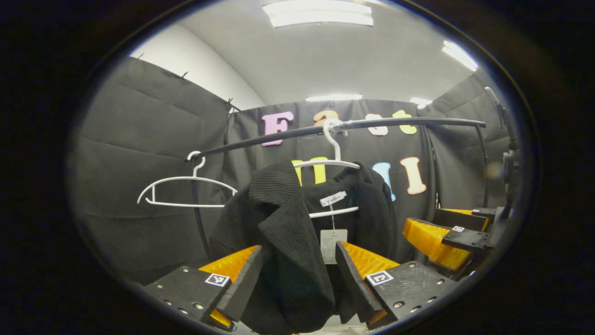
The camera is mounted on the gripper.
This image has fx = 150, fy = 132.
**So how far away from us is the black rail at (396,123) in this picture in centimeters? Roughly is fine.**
24 centimeters

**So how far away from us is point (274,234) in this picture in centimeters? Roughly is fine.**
14 centimeters

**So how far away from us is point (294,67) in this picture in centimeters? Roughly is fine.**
193 centimeters

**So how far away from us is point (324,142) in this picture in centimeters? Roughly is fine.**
107 centimeters

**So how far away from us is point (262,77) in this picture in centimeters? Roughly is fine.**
210 centimeters

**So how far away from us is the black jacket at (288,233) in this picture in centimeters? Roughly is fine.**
15 centimeters

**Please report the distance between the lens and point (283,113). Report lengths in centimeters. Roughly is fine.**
126 centimeters

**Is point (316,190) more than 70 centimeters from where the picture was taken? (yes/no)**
no

